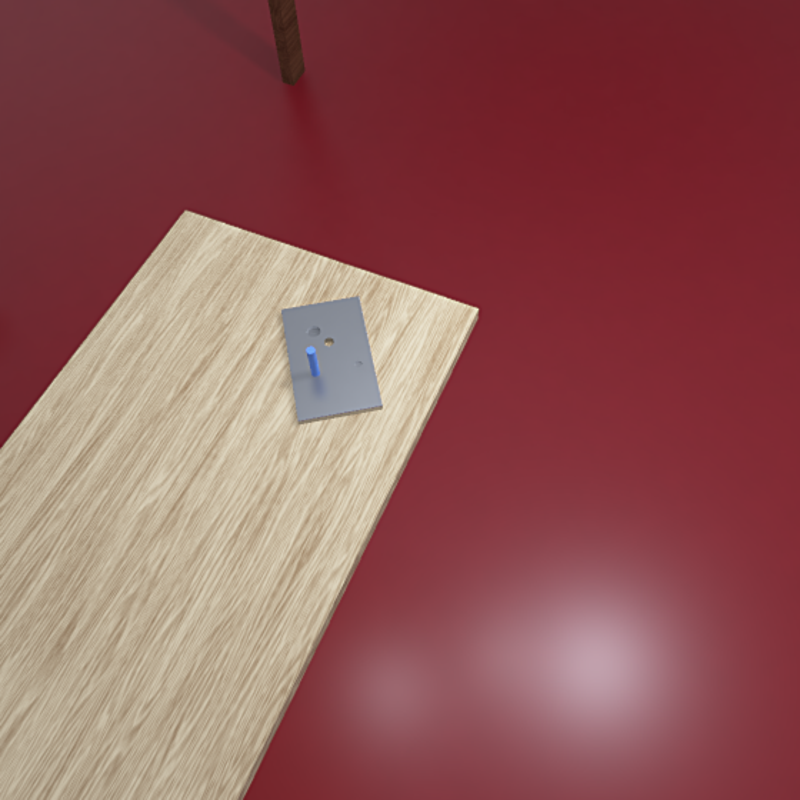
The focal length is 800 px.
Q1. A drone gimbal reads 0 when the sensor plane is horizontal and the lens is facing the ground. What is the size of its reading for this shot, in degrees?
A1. 30

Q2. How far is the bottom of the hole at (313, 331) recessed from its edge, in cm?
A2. 0.7

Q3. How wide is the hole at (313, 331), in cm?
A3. 2.1

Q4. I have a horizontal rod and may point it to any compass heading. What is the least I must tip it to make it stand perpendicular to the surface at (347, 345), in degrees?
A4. 90

